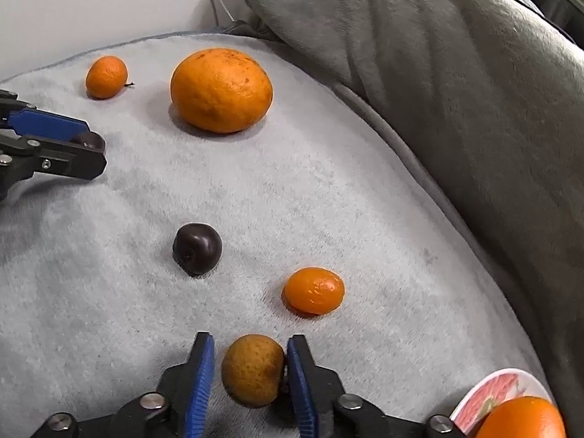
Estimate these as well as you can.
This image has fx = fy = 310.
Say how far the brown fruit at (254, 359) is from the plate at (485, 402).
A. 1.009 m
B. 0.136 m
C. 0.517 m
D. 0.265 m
B
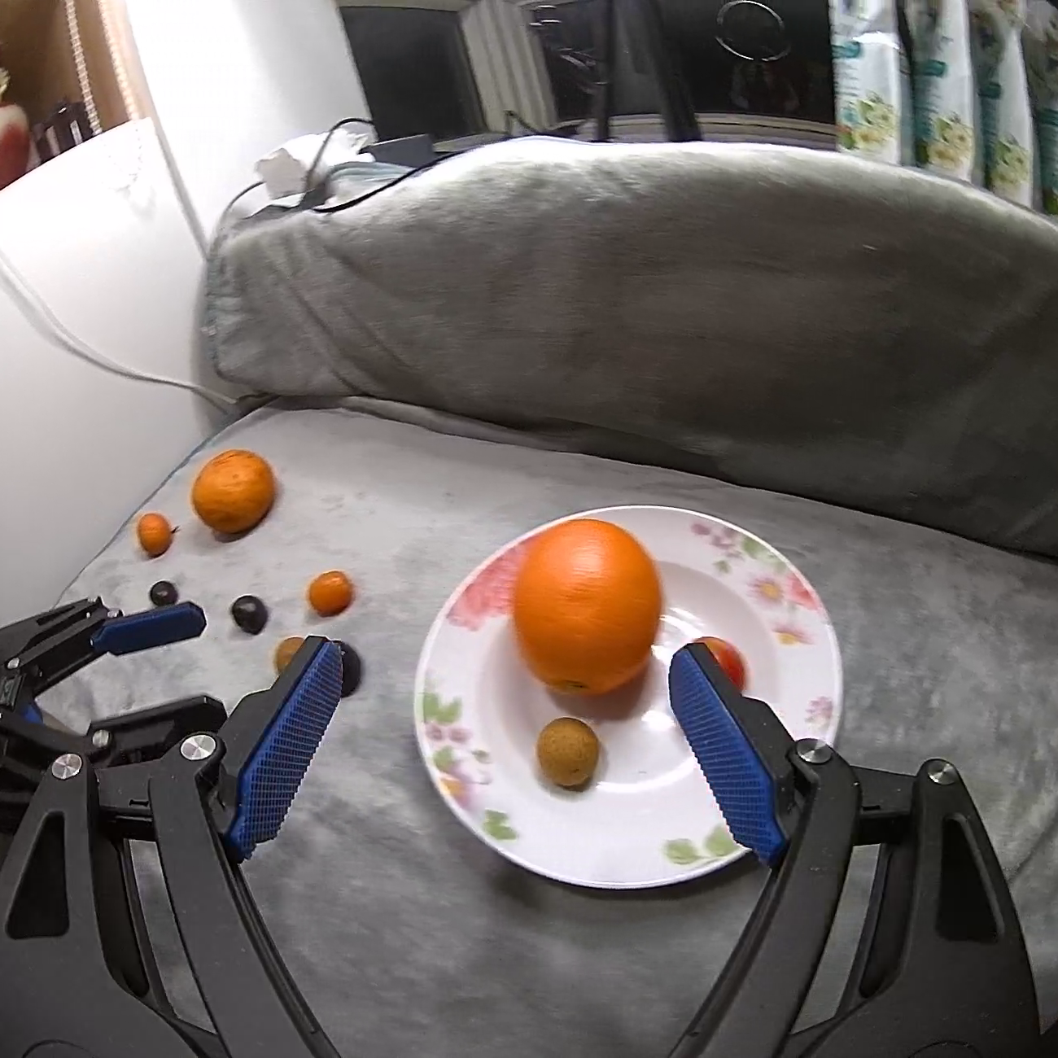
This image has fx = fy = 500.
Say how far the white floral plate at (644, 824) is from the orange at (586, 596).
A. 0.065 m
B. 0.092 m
B
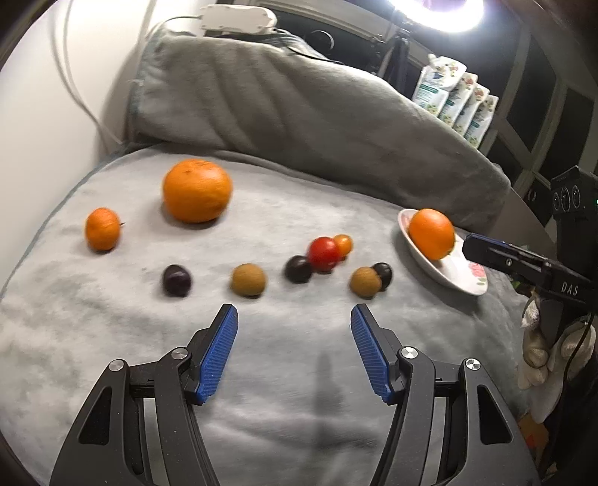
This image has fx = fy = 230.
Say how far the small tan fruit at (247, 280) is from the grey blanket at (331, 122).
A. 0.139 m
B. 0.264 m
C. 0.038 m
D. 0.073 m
B
